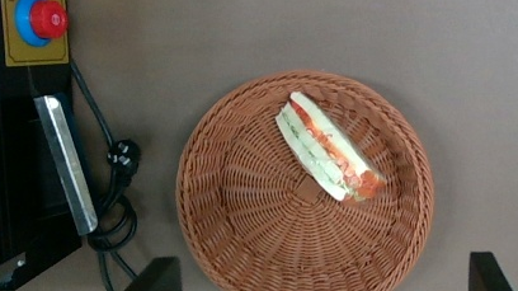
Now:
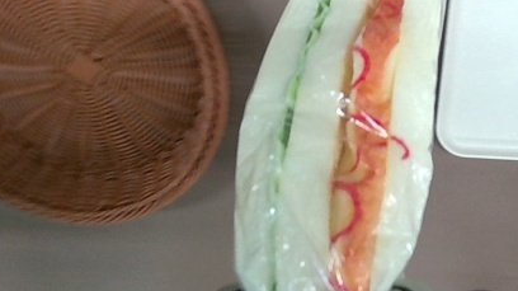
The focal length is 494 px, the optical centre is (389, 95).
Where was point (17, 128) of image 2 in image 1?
[248, 241]
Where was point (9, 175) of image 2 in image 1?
[246, 281]
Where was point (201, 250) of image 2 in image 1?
out of view
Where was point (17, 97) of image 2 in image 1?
[251, 215]
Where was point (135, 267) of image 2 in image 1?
out of view
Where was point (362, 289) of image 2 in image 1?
moved
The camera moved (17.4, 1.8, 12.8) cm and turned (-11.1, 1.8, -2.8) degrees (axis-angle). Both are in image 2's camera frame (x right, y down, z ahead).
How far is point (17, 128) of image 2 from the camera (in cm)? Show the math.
Match in image 1: (248, 241)
Lens distortion: small
Corrected for the turn = (248, 241) rotated by (11.1, -1.8, 2.8) degrees = (232, 135)
Parallax in x = 232 − 17 = 215 px
Pixels from centre = 232 − 389 = -157 px
Depth = (focal length × move right − pixels from centre × move ahead) / parallax = (494 × 17.4 − (-157) × 12.8) / 215 = (8595.6 − (-2009.6)) / 215 = 10605.2 / 215 = 49.3 cm
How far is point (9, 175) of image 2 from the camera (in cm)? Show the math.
Match in image 1: (246, 281)
Lens distortion: small
Corrected for the turn = (246, 281) rotated by (11.1, -1.8, 2.8) degrees = (230, 172)
Parallax in x = 230 − 9 = 221 px
Pixels from centre = 230 − 389 = -159 px
Depth = (focal length × move right − pixels from centre × move ahead) / parallax = (494 × 17.4 − (-159) × 12.8) / 221 = (8595.6 − (-2035.2)) / 221 = 10630.8 / 221 = 48.1 cm
